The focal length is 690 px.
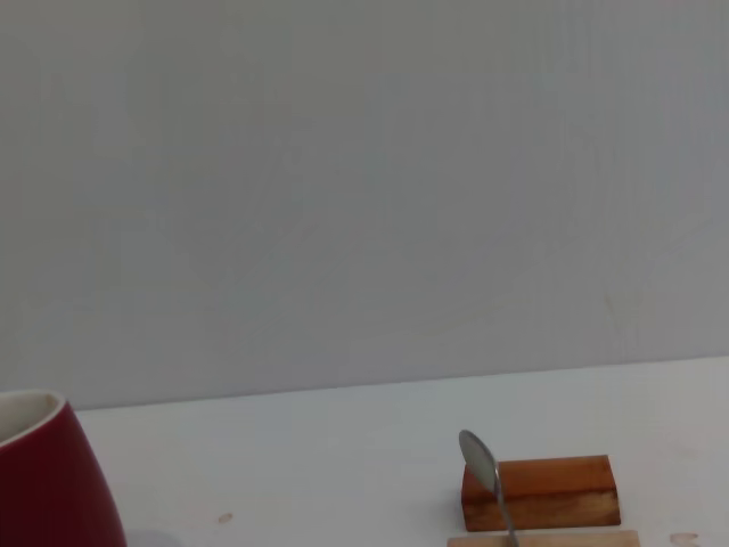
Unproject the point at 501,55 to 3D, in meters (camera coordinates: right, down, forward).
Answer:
(0.075, -0.128, 0.404)

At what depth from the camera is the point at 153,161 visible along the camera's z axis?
45.1cm

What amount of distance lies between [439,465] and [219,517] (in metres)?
0.110

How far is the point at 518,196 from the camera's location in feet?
1.400

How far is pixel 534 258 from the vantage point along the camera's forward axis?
43.6 centimetres

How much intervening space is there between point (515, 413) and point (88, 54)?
341mm

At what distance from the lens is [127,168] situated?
455mm

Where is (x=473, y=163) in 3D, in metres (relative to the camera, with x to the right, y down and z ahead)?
(0.062, -0.069, 0.424)

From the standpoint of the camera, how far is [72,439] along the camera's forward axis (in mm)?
247

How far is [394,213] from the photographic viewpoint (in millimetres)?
440

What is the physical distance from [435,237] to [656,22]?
17.4 cm

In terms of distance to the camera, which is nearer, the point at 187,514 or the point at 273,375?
the point at 187,514

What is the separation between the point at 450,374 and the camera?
465 mm

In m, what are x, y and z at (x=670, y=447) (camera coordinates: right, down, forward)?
(0.142, 0.082, 0.332)

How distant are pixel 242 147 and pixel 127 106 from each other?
78 millimetres

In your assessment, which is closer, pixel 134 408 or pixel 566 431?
pixel 566 431

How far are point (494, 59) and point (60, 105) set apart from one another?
27.6 centimetres

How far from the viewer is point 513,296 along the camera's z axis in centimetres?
44.5

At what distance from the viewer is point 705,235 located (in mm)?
419

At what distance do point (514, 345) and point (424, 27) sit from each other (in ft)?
0.678
